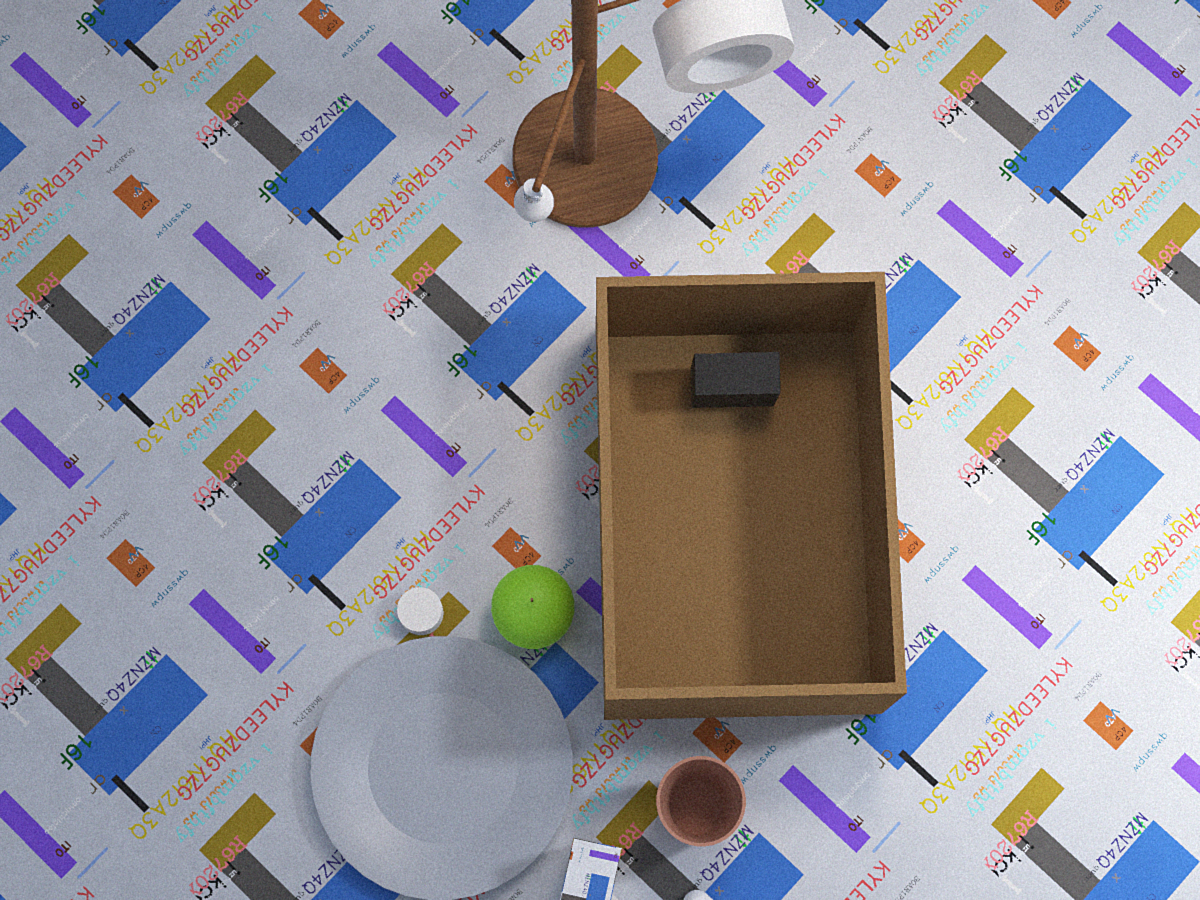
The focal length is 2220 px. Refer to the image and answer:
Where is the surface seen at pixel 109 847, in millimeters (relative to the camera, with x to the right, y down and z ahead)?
(-453, 367, 2051)

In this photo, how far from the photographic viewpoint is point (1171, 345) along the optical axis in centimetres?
216.3

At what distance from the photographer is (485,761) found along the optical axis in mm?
2066

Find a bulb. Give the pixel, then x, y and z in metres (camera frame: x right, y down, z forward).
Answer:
(533, 202), at (-0.057, -0.210, 1.889)

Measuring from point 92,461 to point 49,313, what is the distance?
0.511ft

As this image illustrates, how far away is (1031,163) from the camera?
7.231 ft

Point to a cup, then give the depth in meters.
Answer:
[701,801], 2.059 meters

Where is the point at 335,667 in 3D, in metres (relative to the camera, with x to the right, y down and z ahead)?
(-0.249, 0.204, 2.089)

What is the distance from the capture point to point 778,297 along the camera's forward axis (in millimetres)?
2040

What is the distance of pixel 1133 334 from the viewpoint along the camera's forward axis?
2.166 m

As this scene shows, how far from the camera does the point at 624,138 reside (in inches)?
86.33

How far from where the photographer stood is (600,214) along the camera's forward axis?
2175 mm

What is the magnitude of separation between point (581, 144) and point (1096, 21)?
1.793 feet

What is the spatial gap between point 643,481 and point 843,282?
0.284 m

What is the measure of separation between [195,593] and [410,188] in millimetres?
449

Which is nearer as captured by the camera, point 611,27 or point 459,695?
point 459,695

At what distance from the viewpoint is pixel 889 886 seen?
2.047 metres
